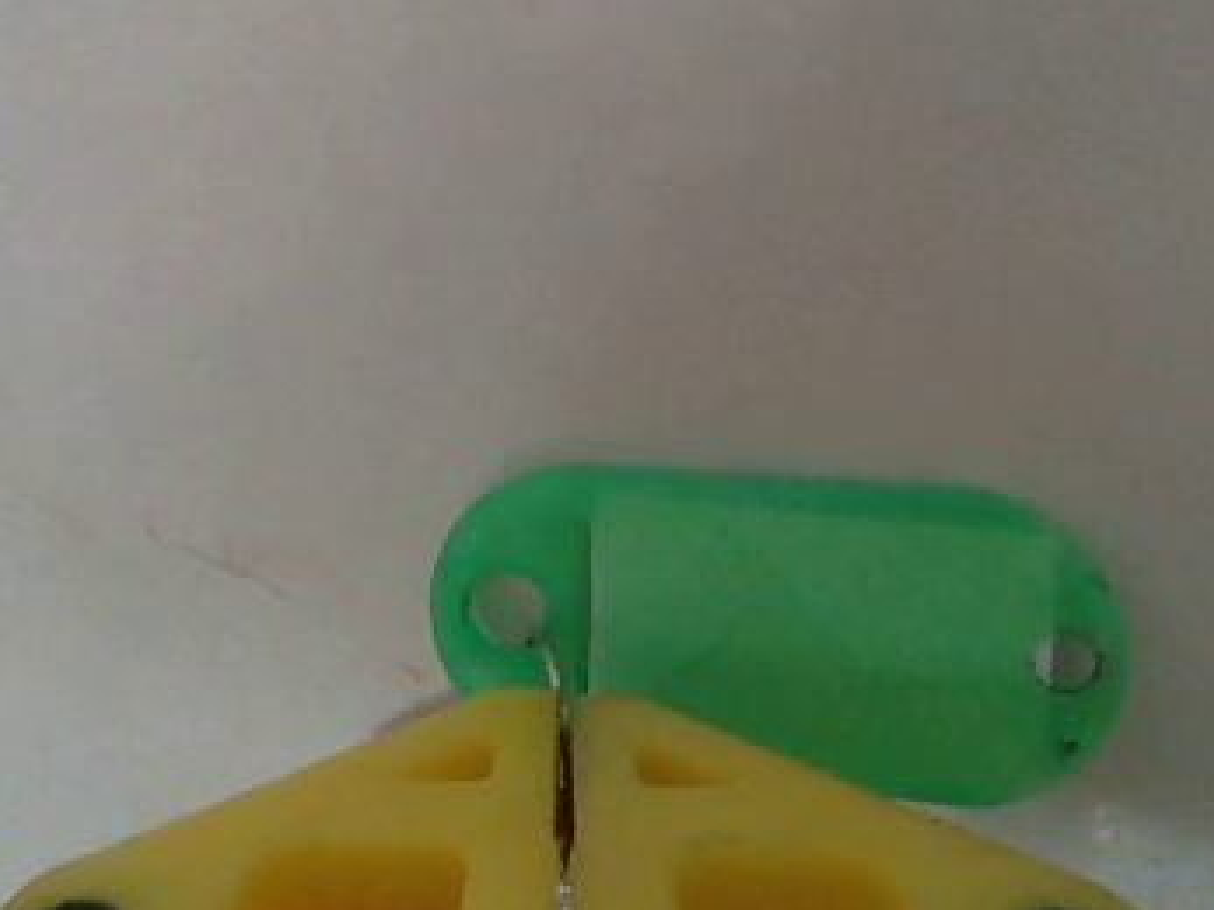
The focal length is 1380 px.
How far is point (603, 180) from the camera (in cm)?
9.8
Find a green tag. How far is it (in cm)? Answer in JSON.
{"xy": [914, 638], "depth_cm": 9.4}
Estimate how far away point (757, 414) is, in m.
0.10
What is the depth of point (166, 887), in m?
0.07
